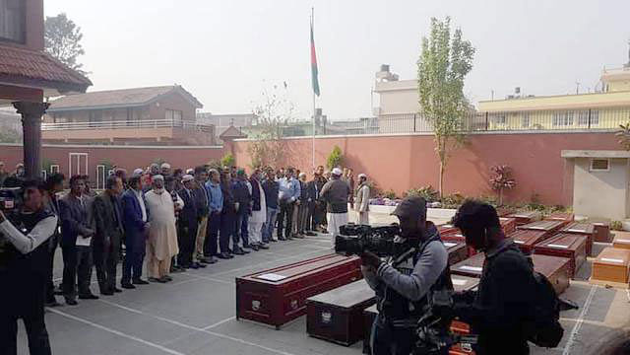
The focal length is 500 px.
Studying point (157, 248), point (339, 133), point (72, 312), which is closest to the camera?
point (72, 312)

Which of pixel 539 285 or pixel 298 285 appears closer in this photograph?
pixel 539 285

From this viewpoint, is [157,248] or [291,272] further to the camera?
[157,248]

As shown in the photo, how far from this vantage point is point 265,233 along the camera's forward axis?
12789 millimetres

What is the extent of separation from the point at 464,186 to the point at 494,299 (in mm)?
17880

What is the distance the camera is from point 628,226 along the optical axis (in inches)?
576

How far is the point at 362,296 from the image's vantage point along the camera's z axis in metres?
6.19

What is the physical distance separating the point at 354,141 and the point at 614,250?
44.0 ft

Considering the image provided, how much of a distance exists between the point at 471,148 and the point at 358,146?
505 centimetres

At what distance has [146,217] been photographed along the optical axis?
830cm

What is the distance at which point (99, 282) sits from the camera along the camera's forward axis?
776cm

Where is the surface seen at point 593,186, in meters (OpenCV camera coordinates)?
(8.78, 0.30, 15.66)

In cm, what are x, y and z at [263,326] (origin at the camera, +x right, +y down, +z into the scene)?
(-68, 195, 650)

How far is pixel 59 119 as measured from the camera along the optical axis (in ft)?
133

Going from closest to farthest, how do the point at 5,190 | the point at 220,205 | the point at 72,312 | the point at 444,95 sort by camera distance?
the point at 5,190, the point at 72,312, the point at 220,205, the point at 444,95

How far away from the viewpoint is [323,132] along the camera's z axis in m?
26.9

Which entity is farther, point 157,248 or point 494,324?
point 157,248

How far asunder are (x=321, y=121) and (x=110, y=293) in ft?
79.1

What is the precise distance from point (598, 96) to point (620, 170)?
63.6ft

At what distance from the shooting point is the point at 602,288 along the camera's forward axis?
8.66 metres

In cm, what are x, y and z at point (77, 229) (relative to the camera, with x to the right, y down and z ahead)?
(-337, 73, 703)

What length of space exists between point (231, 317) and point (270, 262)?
11.4ft

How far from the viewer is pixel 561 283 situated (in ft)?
25.7
